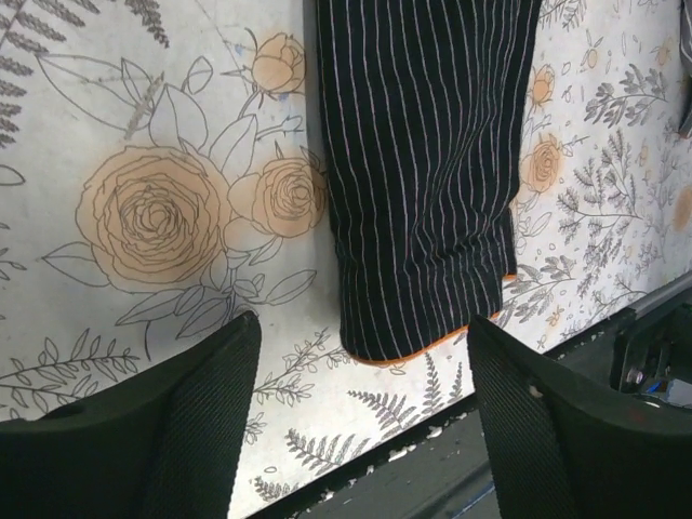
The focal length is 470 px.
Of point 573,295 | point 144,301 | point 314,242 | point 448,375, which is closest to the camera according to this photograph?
point 144,301

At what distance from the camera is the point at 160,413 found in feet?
0.259

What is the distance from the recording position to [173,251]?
134 millimetres

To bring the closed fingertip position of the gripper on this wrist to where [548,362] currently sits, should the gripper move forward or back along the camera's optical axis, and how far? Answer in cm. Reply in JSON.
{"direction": "back", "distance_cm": 4.8}

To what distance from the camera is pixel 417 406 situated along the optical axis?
0.707 feet

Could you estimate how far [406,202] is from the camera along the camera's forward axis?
5.78 inches

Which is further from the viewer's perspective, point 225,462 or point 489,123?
point 489,123

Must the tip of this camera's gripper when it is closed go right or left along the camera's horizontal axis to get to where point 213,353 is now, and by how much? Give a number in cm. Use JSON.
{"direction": "left", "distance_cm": 3.7}

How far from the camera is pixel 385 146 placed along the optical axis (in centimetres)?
14.5

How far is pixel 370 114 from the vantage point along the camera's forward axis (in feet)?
0.470

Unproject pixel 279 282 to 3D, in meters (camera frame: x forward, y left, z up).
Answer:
(0.157, 0.022, -0.008)

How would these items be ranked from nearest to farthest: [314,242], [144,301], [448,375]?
[144,301] < [314,242] < [448,375]

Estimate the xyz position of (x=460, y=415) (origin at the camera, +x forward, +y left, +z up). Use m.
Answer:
(0.239, -0.060, -0.082)

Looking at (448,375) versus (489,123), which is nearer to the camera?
(489,123)

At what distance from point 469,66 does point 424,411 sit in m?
0.153

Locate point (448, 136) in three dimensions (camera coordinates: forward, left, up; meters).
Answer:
(0.149, -0.033, 0.040)

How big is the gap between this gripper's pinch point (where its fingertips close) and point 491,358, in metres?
0.044

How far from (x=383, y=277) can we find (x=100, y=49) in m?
0.096

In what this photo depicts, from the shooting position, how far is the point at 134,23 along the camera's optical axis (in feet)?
0.382

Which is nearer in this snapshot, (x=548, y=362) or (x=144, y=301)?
(x=548, y=362)

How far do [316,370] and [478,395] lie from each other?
6.5 centimetres

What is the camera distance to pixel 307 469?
0.602ft

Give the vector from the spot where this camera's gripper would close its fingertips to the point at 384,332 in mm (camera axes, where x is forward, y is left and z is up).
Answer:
(2, -6, -3)

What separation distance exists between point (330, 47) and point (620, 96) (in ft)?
0.690

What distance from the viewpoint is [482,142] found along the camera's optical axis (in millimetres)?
167

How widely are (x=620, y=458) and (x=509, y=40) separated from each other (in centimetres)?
14.9

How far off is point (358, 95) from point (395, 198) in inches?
1.30
